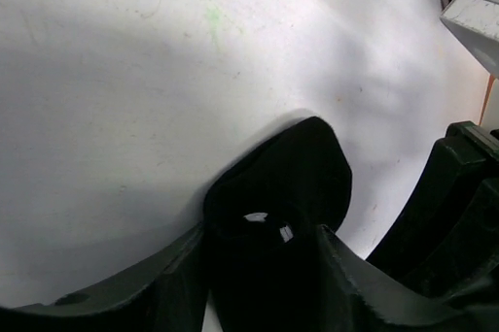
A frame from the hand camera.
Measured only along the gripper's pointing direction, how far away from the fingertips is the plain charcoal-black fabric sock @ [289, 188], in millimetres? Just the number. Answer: 23
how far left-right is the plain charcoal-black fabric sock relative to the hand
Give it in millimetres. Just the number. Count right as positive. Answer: 11
